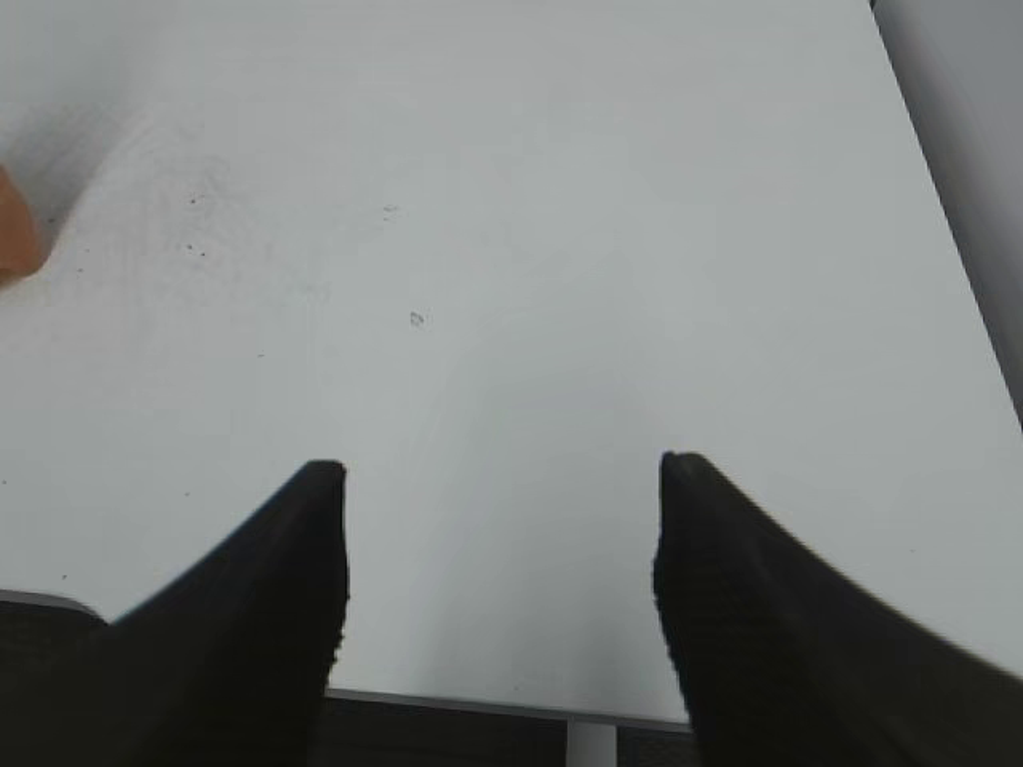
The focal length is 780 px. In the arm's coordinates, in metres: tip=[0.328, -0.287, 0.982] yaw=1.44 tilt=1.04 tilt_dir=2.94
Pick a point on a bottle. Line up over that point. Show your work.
Bottle: at (13, 232)
Going straight down, the gripper lands at: (434, 751)
Offset right in the picture ≈ -0.213 m
Offset up in the picture ≈ 0.228 m
Picture right, in the arm's axes = (cos(yaw), sin(yaw)) = (cos(1.44), sin(1.44)) = (0.130, 0.991)
Picture up, in the arm's axes = (-sin(yaw), cos(yaw)) = (-0.991, 0.130)
Move = offset right × picture right + offset up × picture up = -0.213 × (0.130, 0.991) + 0.228 × (-0.991, 0.130) = (-0.254, -0.181) m
New position = tip + move = (0.328, -0.287) + (-0.254, -0.181) = (0.074, -0.468) m
Distance to move = √((-0.254)² + (-0.181)²) = 0.312 m
Lined up before the move (within 0.02 m)? 0.312 ≥ 0.02, so no
